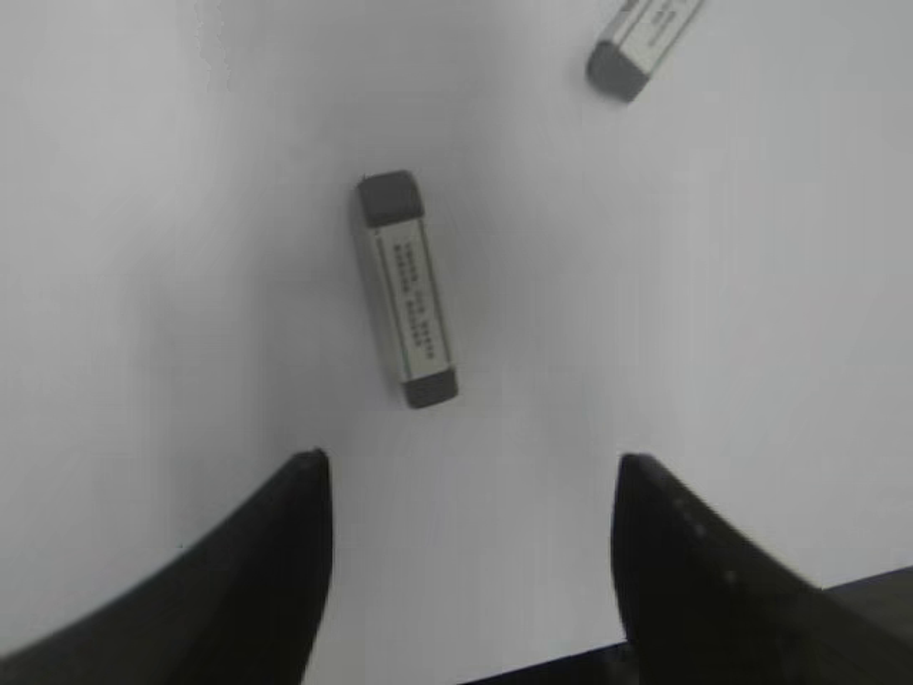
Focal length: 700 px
- how far ahead along the gripper direction is the eraser at (401, 278)
- 81 mm
- How far must the arm move sideways so the gripper is aligned with the eraser at (401, 278)?
- left by 18 mm
- Using the camera on my hand, how far up or down is the eraser at (401, 278) from where I point?
- up by 18 mm
